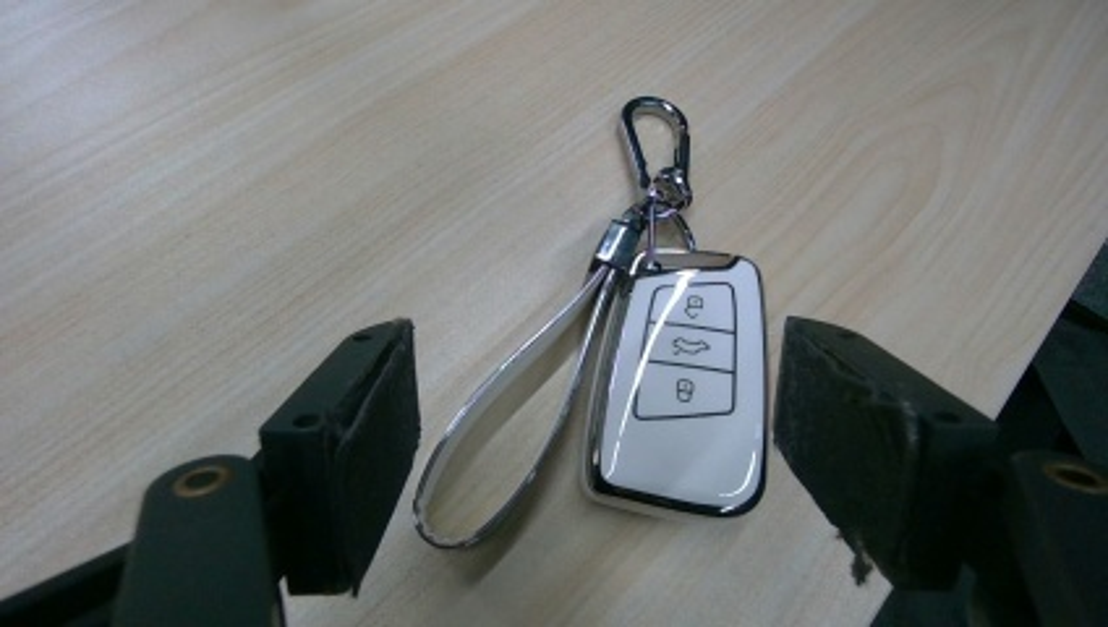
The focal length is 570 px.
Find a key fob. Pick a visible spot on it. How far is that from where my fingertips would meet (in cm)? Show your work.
Where the fingertips would meet: at (602, 351), depth ≈ 11.4 cm
Key fob: at (675, 434), depth ≈ 12.4 cm
Ahead = object depth - fingertip depth = 12.4 - 11.4 = 1.0 cm
Right of the fingertips ≈ 1.7 cm
Down from the fingertips ≈ 1.9 cm
Total distance = sqrt(ahead^2 + right^2 + down^2) = sqrt(1.0^2 + 1.7^2 + 1.9^2) = 2.7 cm
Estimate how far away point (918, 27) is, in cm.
21.8
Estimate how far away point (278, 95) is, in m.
0.170
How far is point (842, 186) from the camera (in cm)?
17.9
